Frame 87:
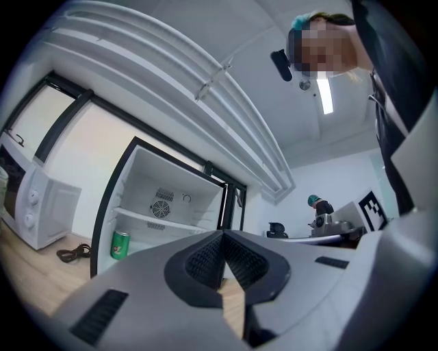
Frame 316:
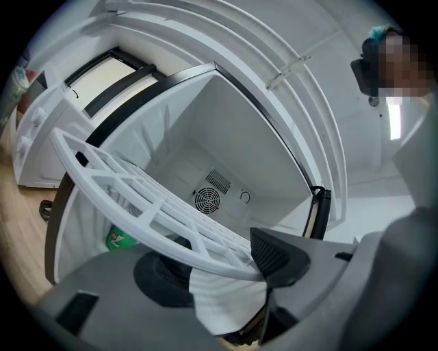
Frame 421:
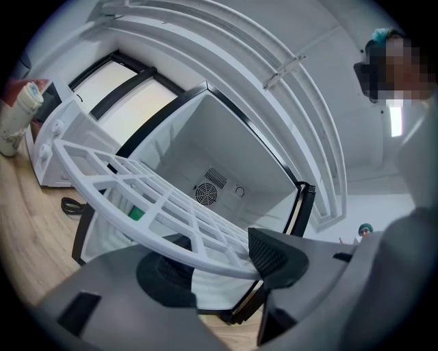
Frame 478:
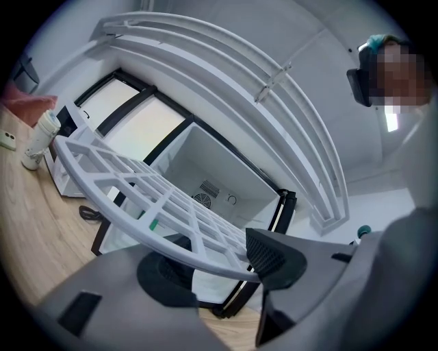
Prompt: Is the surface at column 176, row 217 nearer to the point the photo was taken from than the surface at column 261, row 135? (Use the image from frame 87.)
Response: Yes

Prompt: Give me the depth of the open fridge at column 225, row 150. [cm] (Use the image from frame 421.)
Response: Roughly 32.0 cm

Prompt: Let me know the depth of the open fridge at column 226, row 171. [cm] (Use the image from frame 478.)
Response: Roughly 37.4 cm

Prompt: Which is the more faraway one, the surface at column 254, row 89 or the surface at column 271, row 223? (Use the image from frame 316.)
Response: The surface at column 254, row 89

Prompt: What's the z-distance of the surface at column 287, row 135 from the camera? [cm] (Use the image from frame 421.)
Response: Roughly 93.4 cm

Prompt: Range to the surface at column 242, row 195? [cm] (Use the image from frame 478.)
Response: Roughly 47.7 cm

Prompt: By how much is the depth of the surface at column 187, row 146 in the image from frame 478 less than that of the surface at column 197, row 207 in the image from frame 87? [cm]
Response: 19.1 cm

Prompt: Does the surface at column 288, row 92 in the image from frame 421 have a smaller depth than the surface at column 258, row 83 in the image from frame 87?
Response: Yes

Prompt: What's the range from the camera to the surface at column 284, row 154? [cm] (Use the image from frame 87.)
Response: Roughly 264.3 cm

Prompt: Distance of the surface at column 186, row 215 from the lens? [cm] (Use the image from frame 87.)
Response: Roughly 52.7 cm

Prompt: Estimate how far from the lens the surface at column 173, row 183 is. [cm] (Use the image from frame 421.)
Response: Roughly 33.0 cm

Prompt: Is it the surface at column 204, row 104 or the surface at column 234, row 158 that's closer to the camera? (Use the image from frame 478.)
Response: The surface at column 234, row 158

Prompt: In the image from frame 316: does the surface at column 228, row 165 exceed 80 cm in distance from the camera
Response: No

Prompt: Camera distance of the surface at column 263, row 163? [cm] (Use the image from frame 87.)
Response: Roughly 160.9 cm

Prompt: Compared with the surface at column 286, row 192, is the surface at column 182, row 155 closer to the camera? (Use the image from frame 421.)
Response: No

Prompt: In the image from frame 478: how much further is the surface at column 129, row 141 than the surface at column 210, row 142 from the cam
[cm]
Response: Roughly 48.5 cm

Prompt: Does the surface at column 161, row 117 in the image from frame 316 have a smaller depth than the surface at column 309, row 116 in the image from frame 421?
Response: Yes

